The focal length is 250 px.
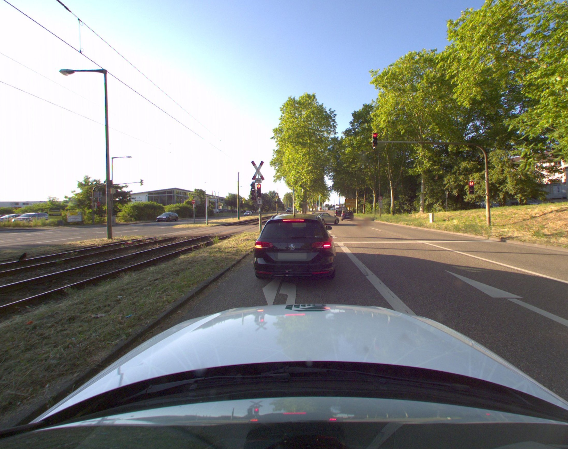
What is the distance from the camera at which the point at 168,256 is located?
9.26 meters

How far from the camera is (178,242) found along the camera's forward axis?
1448 centimetres

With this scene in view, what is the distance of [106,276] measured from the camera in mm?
6560

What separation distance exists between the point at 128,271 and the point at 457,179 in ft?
100

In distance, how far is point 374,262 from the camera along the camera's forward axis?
7.05m

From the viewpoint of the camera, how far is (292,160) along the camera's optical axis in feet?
121

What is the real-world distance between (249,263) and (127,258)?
4940 millimetres

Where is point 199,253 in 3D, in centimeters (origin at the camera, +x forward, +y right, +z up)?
(884, -284, -94)

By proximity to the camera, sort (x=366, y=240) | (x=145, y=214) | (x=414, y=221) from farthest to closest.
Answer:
(x=145, y=214), (x=414, y=221), (x=366, y=240)

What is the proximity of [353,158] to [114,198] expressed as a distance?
41.8 meters

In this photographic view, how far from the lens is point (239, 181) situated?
143 feet

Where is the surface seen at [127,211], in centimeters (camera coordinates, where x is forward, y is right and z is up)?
(4888, -2883, 255)

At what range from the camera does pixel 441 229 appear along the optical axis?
1651 centimetres

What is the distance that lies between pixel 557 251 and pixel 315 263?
9288 millimetres

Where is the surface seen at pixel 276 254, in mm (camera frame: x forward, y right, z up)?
(4944, -124, -558)

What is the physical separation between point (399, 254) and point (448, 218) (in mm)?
16878

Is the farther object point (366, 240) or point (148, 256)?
point (366, 240)

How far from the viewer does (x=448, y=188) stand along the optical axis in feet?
106

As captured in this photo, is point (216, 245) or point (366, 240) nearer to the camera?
point (216, 245)

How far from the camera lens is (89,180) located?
135ft

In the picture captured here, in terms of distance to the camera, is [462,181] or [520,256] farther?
[462,181]

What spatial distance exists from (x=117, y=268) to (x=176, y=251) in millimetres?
3212

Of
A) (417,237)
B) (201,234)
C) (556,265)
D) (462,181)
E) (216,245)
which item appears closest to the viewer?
(556,265)
